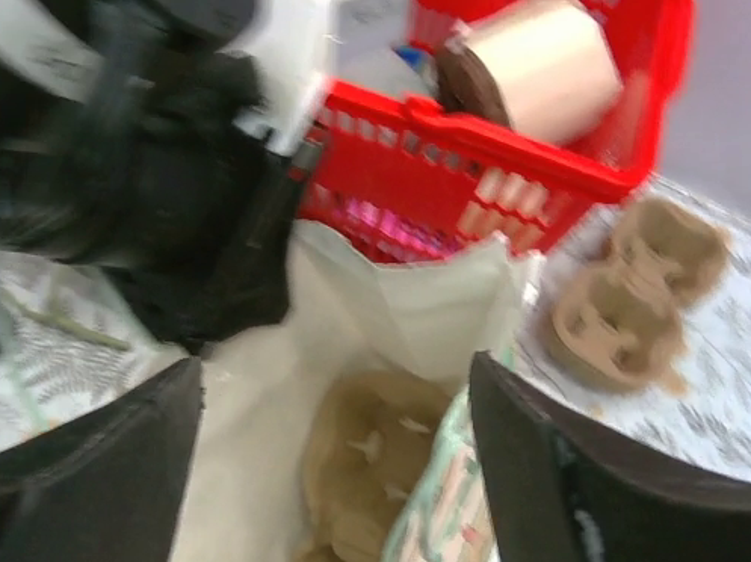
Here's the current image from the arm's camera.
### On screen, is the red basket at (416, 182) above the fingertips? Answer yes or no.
yes

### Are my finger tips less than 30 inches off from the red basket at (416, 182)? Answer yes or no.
yes

